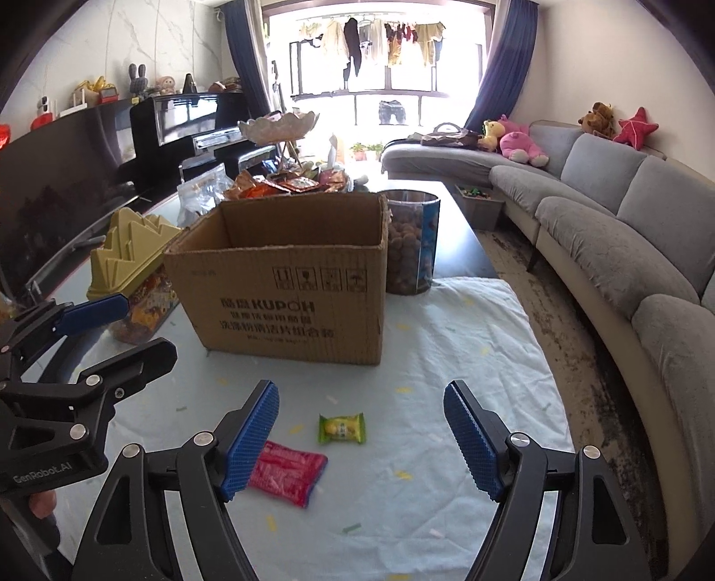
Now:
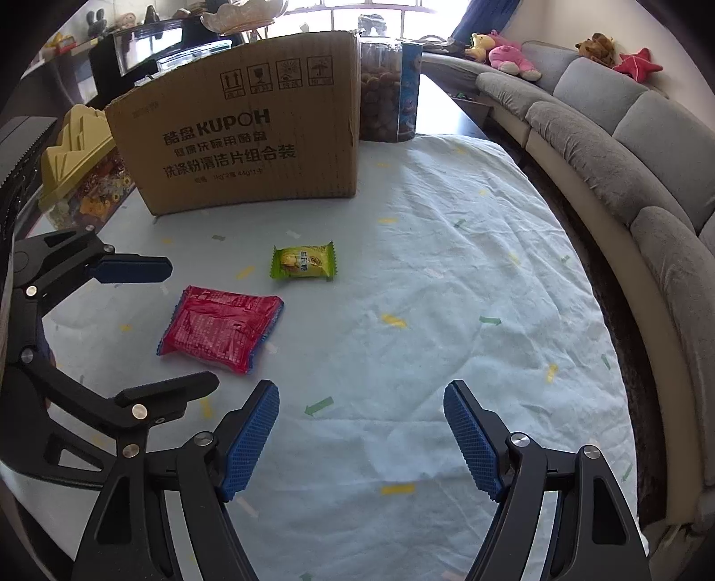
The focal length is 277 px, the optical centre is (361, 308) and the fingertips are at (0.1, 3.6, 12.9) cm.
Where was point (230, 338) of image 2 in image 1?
[292, 484]
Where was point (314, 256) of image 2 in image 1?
[350, 426]
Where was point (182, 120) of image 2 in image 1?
[238, 293]
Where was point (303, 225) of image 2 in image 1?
[339, 392]
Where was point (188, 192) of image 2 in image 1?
[240, 342]
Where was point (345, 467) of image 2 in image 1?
[365, 563]
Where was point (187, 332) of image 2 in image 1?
[258, 475]
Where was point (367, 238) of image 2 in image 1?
[387, 407]
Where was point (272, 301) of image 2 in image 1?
[320, 458]
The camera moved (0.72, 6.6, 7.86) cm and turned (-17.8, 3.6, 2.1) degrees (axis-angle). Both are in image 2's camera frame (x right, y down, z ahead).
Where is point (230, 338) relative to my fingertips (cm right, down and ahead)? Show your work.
Match in image 1: (292, 484)
Lens distortion: noticeable, but triangulation still works here
Without the rotation = (292, 484) rotated by (17.8, -3.6, -2.1) degrees = (288, 384)
Disparity in x = 288 - 230 = 58 px
Pixels from centre = 288 - 361 = -73 px
Depth = (focal length * move right - pixels from centre * move ahead) / disparity = (277 * 0.72 - (-73) * 7.86) / 58 = (199.44 - (-573.78)) / 58 = 773.22 / 58 = 13.3 cm
Right of the camera ~ -6.9 cm
Down from the camera ~ 1.6 cm
From the fingertips = (right, down, depth) - fingertips = (-6.9, 1.6, 13.3) - (0.1, 3.6, 12.9) = (-7.0, -2.0, 0.4) cm
Is that point where the fingertips would close? no
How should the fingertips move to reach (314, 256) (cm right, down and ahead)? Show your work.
Match in image 1: (350, 426)
Lens distortion: too large to triangulate
Estimated depth ~ 17.8 cm
Right of the camera = (x - centre x) * depth / focal length = (314 - 361) * 17.8 / 277 = -3.0 cm
Down from the camera = (y - centre y) * depth / focal length = (256 - 308) * 17.8 / 277 = -3.3 cm
From the fingertips = (right, down, depth) - fingertips = (-3.0, -3.3, 17.8) - (0.1, 3.6, 12.9) = (-3.1, -6.9, 4.9) cm
Is that point where the fingertips would close? no
